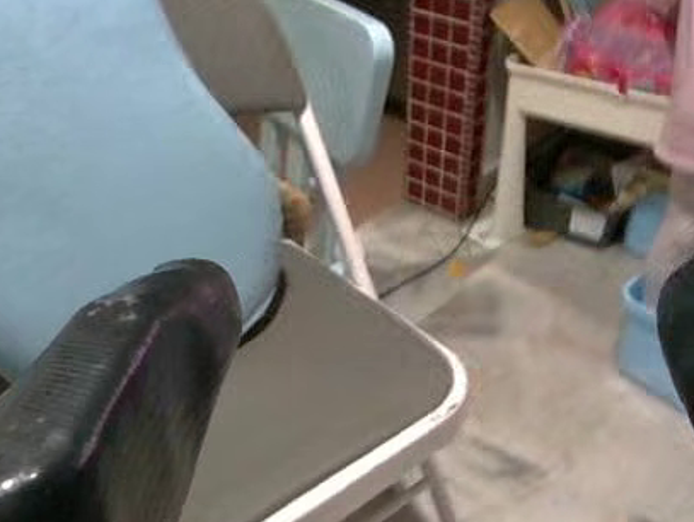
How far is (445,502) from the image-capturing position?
84.4 centimetres

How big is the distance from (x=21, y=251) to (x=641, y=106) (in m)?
1.017

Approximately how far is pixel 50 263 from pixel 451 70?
1019mm

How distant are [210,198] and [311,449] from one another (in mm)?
246

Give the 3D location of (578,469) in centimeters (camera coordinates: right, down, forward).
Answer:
(35.4, 32.0, 103.4)

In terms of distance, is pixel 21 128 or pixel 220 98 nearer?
pixel 21 128

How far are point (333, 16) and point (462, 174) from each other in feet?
2.354

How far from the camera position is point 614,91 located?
47.72 inches

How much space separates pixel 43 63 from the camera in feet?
1.938

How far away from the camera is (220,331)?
97mm

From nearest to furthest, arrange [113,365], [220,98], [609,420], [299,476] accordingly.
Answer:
1. [113,365]
2. [299,476]
3. [220,98]
4. [609,420]

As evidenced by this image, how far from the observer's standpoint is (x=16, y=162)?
583 millimetres

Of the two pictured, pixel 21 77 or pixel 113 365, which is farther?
pixel 21 77

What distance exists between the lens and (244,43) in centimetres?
75.3

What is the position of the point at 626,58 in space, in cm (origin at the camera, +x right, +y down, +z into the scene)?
(49.8, -36.0, 119.6)

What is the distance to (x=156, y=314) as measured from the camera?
3.01 inches

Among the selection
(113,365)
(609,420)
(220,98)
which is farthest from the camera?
(609,420)

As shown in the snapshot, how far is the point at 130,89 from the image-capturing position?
62.6 cm

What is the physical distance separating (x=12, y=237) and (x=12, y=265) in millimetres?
22

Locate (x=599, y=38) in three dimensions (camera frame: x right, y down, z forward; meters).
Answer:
(0.460, -0.405, 1.229)

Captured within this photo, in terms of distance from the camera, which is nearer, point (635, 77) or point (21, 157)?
point (21, 157)

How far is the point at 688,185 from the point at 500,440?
0.494m

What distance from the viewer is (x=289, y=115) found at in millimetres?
800
